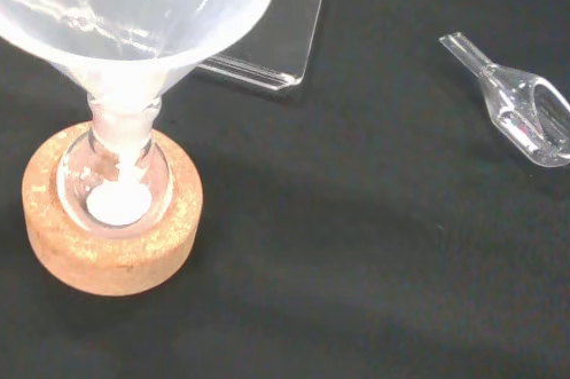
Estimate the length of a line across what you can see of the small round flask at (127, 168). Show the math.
Actual span ≈ 4.7 cm
Edges: (57, 168), (169, 168)
Span in the image = 169 - 57 = 112 px
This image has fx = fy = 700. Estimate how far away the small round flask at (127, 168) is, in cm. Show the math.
Depth = focal length * actual span / span in the image = 700 * 4.7 / 112 = 29.4 cm
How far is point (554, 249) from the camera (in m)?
0.375
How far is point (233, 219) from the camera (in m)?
0.346
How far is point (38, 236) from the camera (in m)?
0.294
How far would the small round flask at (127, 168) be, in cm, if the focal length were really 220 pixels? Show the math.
Depth = focal length * actual span / span in the image = 220 * 4.7 / 112 = 9.2 cm
